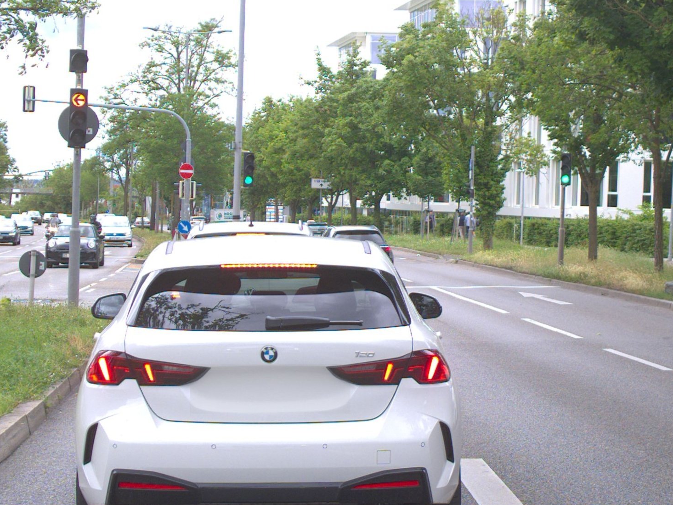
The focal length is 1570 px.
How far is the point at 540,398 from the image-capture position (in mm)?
14292

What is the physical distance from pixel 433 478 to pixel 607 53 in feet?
98.2

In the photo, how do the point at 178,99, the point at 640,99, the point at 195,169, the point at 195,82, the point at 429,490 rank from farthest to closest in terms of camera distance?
1. the point at 195,82
2. the point at 178,99
3. the point at 195,169
4. the point at 640,99
5. the point at 429,490

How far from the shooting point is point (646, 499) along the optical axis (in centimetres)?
900

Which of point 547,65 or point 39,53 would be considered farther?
point 547,65

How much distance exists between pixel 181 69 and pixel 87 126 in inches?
2140

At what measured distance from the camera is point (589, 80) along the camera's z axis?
39.2 m

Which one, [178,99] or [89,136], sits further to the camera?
[178,99]

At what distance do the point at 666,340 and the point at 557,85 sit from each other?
1873 cm

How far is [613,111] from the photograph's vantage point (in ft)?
152

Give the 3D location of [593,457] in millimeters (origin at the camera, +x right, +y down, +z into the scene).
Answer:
(1753, 1388, 10780)

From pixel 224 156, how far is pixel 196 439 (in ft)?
202

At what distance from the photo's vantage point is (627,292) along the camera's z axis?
1300 inches

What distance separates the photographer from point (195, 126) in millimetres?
65296

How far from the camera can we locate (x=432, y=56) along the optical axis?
209 feet

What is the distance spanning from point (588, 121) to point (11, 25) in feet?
82.9

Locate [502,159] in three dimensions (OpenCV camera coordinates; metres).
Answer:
(6.92, -3.84, 65.76)

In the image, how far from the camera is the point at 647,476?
387 inches

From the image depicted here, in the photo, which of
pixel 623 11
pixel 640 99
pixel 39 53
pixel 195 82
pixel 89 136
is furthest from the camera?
pixel 195 82

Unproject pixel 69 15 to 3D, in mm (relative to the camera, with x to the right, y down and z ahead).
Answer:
(-2749, -2423, 16174)

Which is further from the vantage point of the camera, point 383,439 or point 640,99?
point 640,99

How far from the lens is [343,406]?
6824 millimetres

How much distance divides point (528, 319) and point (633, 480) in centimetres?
1632
